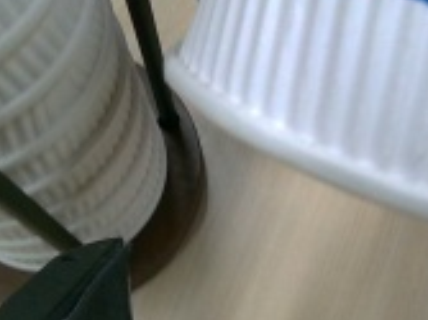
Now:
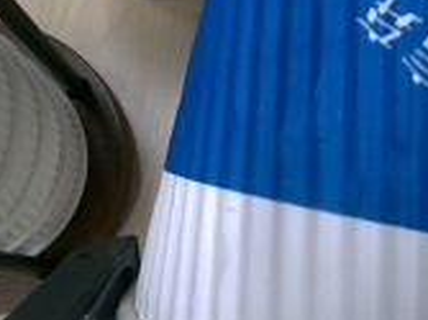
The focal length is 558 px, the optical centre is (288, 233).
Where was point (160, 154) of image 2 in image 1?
[227, 193]
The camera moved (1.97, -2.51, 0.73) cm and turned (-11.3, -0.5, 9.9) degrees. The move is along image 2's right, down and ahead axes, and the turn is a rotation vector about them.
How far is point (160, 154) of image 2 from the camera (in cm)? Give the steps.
Same point in image 1: (227, 193)
Lens distortion: small
Without the rotation = (227, 193) rotated by (11.3, 0.5, -9.9) degrees = (214, 91)
Disparity in y = 91 − 154 = -63 px
Pixels from centre = 91 − 233 = -142 px
Depth = (focal length × move down − pixels from centre × move ahead) ÷ disparity = (558 × (-2.51) − (-142) × 0.73) ÷ (-63) = (-1400.58 − (-103.66)) ÷ (-63) = -1296.92 ÷ (-63) = 20.6 cm
